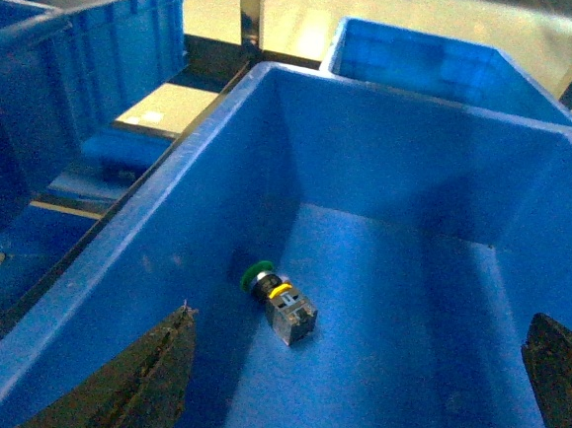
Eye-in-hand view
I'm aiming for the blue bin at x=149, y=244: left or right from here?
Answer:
left
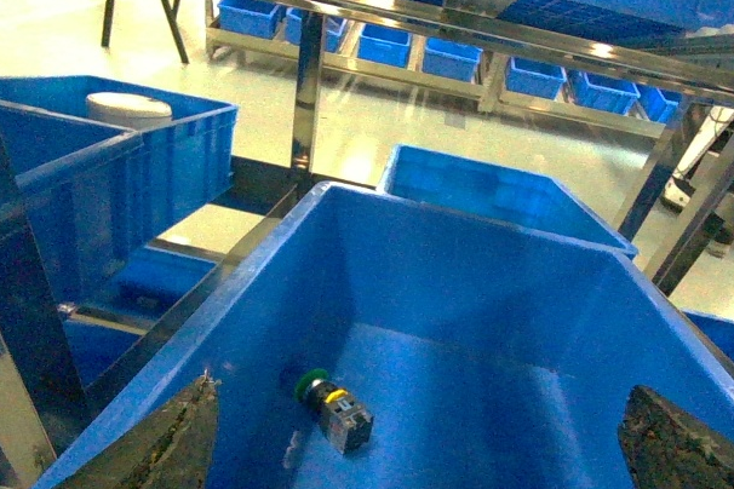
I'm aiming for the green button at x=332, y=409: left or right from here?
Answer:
left
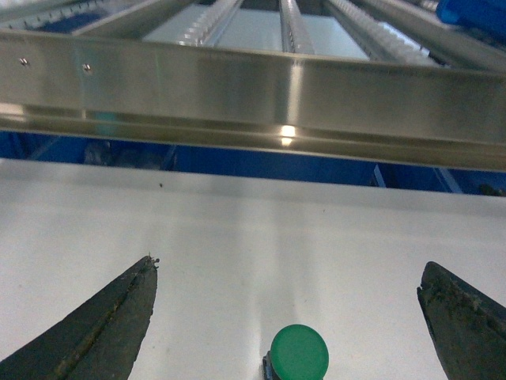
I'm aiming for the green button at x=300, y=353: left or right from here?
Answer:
right
